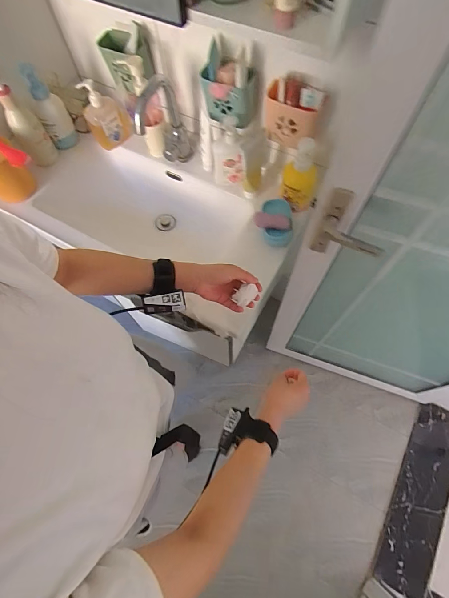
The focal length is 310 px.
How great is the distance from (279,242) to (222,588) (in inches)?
47.94

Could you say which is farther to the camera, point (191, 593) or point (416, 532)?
point (416, 532)

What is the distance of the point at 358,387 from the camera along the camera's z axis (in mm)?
1365

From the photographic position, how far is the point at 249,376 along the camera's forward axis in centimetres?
139.8

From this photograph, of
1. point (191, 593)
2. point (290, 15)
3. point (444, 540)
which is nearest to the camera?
point (191, 593)

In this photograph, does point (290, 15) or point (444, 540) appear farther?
point (444, 540)

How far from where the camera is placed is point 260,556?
114.8cm

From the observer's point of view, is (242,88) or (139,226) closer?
(242,88)

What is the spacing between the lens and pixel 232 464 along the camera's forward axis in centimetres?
44.9

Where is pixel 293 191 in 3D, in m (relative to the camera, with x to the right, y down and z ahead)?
(0.164, -0.257, 0.752)

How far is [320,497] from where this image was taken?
47.21 inches

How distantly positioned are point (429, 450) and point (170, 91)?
1.552 metres

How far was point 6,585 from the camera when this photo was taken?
0.175 m

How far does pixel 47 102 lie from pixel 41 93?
0.083 feet

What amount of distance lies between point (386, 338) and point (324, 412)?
0.429 m

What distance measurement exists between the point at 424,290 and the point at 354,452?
706 millimetres

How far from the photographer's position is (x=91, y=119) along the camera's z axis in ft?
2.821

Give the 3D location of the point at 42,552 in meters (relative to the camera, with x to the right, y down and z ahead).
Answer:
(-0.115, 0.160, 0.199)

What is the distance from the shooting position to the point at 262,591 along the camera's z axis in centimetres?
110.5

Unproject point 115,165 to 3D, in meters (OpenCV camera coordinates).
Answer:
(-0.349, -0.427, 1.009)

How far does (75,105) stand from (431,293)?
1251 millimetres

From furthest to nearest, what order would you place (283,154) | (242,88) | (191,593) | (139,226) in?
1. (139,226)
2. (283,154)
3. (242,88)
4. (191,593)

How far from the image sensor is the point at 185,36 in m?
0.677
